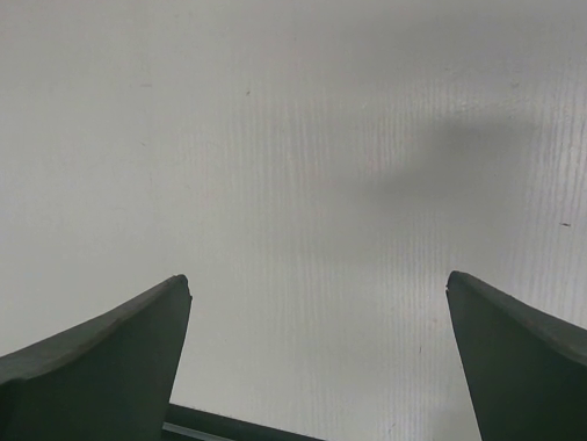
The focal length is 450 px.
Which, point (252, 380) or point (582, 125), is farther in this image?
point (252, 380)

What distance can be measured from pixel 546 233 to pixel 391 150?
0.358 feet

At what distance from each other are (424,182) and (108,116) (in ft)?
0.856

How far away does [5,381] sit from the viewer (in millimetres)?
70

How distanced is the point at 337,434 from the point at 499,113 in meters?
0.266

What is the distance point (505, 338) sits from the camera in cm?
9.8

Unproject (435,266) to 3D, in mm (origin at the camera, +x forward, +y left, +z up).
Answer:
(291, -95, -31)

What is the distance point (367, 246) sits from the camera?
0.307 m

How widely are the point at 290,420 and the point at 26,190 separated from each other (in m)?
0.321

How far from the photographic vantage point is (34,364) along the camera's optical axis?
0.260ft

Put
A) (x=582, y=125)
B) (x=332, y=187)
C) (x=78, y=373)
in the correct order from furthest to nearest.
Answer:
(x=332, y=187), (x=582, y=125), (x=78, y=373)

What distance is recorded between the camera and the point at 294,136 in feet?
1.030

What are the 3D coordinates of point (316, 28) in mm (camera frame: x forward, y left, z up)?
(293, -15, 126)

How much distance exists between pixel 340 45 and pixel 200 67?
0.108m

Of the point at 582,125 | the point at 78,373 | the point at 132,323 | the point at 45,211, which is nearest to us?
the point at 78,373

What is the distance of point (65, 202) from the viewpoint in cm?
41.3

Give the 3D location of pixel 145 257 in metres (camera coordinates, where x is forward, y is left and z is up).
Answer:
(0.387, 0.126, -0.032)

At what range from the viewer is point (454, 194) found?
27.8cm

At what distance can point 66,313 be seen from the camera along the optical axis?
0.437 metres

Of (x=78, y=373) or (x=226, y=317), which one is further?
(x=226, y=317)

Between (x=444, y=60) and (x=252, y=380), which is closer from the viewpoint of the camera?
(x=444, y=60)

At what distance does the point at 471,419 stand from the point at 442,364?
46 millimetres

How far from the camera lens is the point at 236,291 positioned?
1.174 ft
